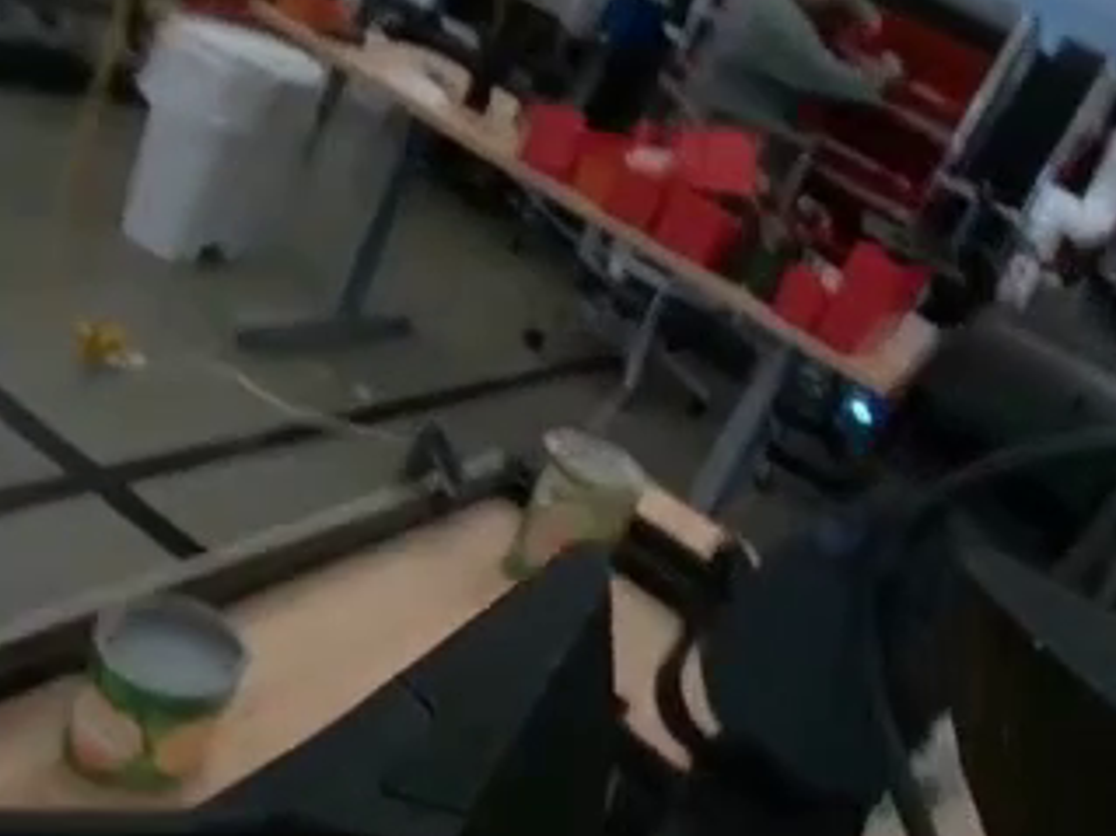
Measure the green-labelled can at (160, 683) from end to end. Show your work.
Real size ≈ 8.2 cm
Edge pixels: (131, 783), (185, 599)
Apparent size = √((185 − 131)² + (783 − 599)²) = 192 px
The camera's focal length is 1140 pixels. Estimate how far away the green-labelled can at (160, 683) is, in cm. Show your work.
Distance = focal length × real size ÷ apparent size = 1140 × 8.2 ÷ 192 = 48.7 cm
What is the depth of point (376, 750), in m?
0.06
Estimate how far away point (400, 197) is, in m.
3.30
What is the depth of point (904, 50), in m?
4.50
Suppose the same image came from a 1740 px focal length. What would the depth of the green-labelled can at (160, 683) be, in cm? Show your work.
Distance = focal length × real size ÷ apparent size = 1740 × 8.2 ÷ 192 = 74.3 cm
